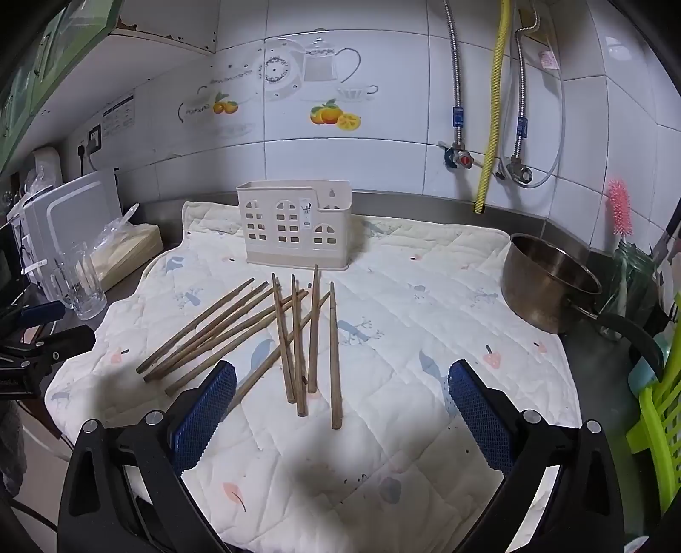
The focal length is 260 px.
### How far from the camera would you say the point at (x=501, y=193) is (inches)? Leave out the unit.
18.1

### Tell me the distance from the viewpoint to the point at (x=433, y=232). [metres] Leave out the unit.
0.496

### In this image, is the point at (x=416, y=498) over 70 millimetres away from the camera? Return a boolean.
true

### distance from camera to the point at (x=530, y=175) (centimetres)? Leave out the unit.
35.9

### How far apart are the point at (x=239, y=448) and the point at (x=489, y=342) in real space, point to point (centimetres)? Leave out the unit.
30.6

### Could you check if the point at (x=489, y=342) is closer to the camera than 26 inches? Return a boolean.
true

